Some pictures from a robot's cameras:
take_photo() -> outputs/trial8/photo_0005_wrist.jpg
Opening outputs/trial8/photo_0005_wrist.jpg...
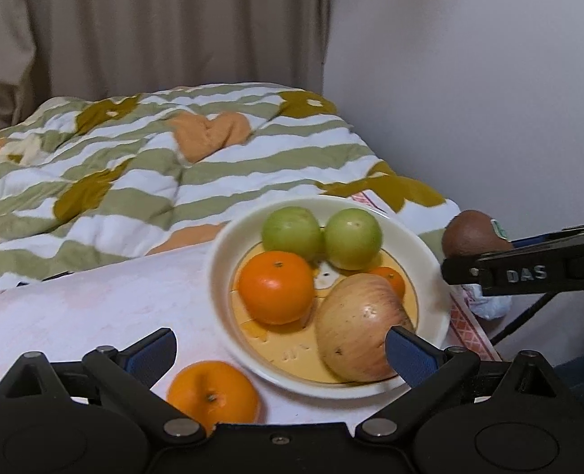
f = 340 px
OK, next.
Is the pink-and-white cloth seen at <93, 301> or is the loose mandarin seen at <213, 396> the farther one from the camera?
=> the pink-and-white cloth
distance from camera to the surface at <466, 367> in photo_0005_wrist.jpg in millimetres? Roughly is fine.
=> 82 mm
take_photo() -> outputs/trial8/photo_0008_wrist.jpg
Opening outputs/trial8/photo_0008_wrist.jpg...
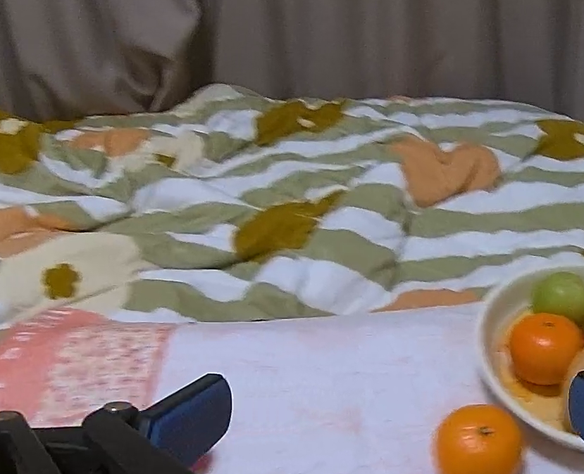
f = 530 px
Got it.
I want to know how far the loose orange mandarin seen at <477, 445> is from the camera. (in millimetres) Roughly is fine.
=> 284 mm
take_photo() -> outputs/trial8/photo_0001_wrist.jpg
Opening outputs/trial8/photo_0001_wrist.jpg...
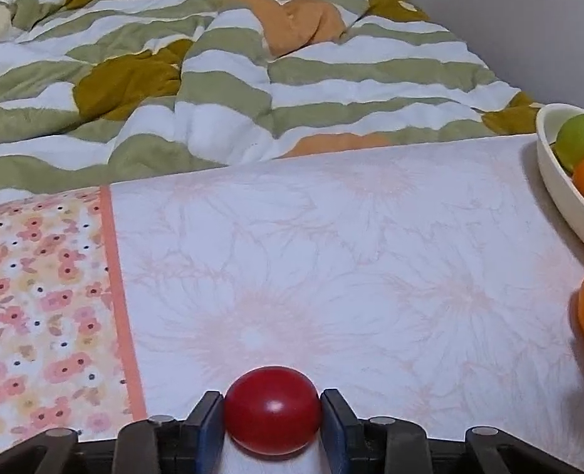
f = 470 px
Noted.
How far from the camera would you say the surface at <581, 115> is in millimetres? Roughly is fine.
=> 308 mm
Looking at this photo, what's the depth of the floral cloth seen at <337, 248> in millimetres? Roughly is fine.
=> 227 mm
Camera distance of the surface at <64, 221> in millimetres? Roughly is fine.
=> 209 mm
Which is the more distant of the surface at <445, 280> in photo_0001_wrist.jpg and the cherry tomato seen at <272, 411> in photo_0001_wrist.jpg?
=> the surface at <445, 280> in photo_0001_wrist.jpg
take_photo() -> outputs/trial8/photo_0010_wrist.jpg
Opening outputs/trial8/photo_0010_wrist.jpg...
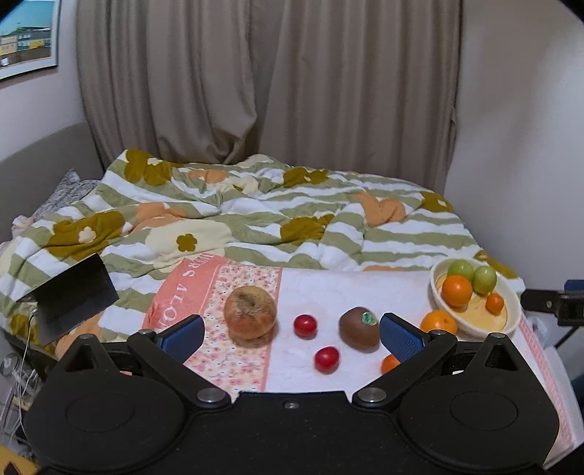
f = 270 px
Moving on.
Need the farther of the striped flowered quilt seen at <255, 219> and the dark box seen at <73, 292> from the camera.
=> the striped flowered quilt
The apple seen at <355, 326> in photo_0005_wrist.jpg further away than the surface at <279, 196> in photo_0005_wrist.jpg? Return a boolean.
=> false
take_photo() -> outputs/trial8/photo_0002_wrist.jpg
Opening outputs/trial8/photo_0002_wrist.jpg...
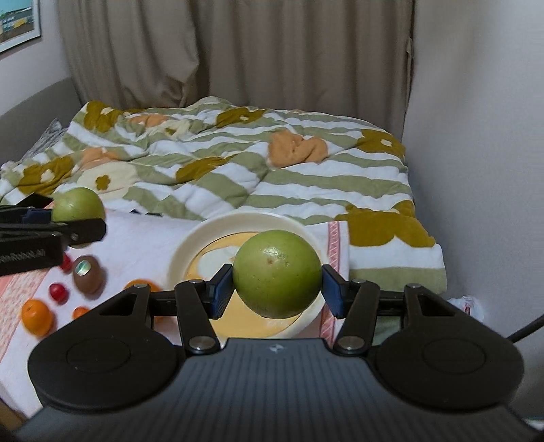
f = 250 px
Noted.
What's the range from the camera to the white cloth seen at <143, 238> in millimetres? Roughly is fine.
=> 372 mm
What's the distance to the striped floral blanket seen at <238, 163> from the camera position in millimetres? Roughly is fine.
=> 785 mm
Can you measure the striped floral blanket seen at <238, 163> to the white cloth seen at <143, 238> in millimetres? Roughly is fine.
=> 466 mm
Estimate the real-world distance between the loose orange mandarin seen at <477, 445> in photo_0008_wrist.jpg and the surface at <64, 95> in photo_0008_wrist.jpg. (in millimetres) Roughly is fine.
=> 1468 mm
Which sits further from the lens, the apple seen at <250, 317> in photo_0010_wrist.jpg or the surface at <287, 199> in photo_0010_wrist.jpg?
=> the surface at <287, 199> in photo_0010_wrist.jpg
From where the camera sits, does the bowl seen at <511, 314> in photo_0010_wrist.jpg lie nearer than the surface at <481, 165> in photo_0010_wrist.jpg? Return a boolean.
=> true
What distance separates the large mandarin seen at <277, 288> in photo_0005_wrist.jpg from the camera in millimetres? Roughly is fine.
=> 235 mm
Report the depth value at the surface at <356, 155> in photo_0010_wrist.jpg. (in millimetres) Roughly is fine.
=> 1466 mm
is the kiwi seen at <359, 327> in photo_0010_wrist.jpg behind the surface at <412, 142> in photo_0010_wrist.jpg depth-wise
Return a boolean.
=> false
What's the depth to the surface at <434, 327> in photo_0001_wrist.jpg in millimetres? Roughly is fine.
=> 207 mm
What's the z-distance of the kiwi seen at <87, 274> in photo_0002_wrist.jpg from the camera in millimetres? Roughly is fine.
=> 274 mm
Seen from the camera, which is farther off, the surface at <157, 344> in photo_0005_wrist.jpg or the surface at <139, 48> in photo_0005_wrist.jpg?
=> the surface at <139, 48> in photo_0005_wrist.jpg
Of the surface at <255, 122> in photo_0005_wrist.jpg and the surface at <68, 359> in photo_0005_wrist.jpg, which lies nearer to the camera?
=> the surface at <68, 359> in photo_0005_wrist.jpg
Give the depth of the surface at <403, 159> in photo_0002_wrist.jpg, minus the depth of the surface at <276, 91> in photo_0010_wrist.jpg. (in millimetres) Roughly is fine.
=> -293 mm
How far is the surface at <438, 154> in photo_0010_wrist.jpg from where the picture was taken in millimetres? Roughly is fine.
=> 1332 mm
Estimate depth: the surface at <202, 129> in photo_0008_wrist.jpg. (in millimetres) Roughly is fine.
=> 1246 mm
